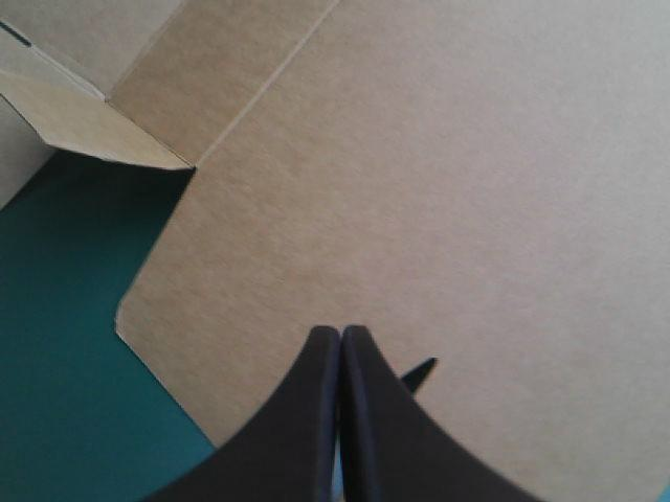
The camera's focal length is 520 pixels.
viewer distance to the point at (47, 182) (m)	0.34
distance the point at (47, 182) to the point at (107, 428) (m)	0.17
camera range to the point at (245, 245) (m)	0.31
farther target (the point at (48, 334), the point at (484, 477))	point at (48, 334)
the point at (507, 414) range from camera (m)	0.26
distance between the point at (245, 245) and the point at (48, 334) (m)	0.11
